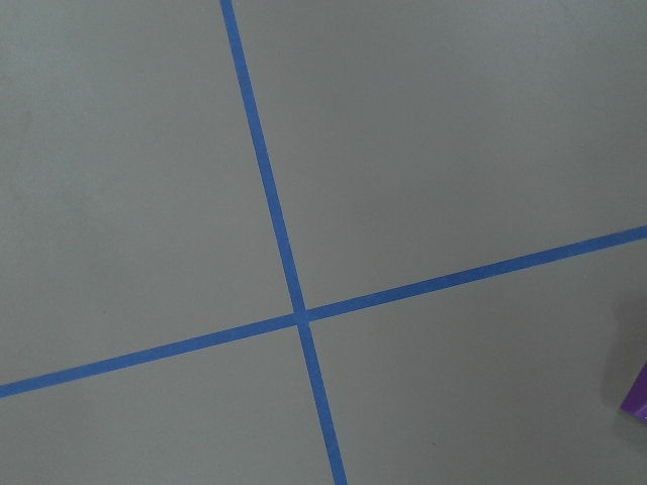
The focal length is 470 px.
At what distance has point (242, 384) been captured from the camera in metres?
0.38

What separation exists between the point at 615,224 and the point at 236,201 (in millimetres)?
310

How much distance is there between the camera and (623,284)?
37.5cm

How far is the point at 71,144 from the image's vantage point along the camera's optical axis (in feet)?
1.32

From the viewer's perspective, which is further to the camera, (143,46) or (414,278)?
(143,46)

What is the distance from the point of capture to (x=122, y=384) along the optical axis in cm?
38.4

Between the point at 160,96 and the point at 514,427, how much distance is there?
0.40 metres

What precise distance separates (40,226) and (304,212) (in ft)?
0.74

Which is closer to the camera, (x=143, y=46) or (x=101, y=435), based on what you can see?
(x=101, y=435)

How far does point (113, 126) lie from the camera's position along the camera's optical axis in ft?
1.32

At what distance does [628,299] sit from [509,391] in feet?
0.40

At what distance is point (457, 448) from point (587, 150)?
26.3 cm

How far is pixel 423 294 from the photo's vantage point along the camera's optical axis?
0.38 m

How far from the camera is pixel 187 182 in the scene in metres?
0.40

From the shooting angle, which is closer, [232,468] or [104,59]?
[232,468]

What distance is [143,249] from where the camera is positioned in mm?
393

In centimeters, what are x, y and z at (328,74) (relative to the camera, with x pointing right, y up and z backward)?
(0.3, 14.6, -40.0)

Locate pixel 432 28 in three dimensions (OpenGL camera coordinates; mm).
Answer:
(92, 184, -400)

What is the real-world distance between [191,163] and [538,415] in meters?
0.35

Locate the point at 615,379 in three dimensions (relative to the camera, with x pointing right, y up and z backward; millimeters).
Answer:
(230, -106, -369)

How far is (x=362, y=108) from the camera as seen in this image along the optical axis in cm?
39.6
